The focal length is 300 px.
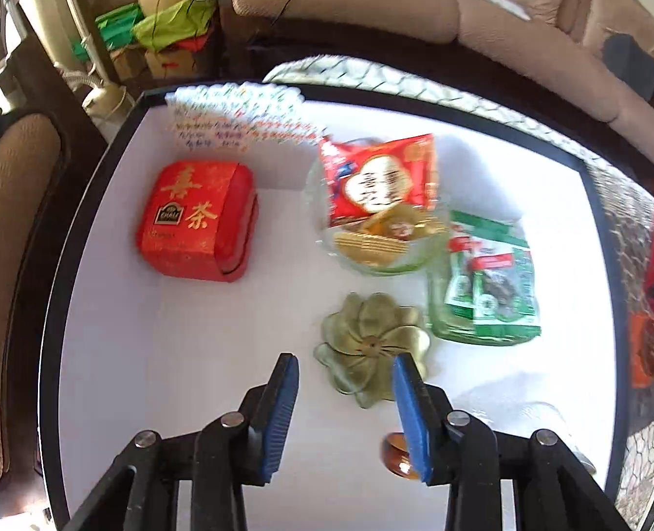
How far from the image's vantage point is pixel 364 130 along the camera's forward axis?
0.657 ft

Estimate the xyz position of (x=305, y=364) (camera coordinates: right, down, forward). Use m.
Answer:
(-0.017, 0.073, 0.215)

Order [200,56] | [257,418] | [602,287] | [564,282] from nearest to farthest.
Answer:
[257,418] → [602,287] → [564,282] → [200,56]

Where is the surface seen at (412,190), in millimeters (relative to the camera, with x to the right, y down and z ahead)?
(56, -51, 191)

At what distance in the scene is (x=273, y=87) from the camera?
0.172 meters

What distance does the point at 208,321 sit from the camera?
8.72 inches

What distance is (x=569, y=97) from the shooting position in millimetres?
598

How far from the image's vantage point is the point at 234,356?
0.214 metres

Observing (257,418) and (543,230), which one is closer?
(257,418)

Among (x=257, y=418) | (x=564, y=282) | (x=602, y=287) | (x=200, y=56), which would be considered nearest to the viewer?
(x=257, y=418)

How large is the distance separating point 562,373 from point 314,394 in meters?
0.223

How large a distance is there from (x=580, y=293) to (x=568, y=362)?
0.063 meters

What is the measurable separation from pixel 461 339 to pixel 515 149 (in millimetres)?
158

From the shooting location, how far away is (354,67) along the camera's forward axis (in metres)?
0.333

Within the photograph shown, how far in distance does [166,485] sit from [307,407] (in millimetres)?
160

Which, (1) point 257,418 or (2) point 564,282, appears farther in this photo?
(2) point 564,282

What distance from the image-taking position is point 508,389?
8.26 inches

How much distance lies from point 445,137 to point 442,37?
706mm

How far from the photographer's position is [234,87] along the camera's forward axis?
0.561ft

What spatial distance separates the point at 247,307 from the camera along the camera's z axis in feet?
0.745

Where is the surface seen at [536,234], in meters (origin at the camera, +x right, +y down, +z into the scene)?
(0.211, -0.036, 0.252)

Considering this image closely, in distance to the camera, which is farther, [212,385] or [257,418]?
[212,385]

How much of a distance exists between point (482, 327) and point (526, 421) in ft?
0.334
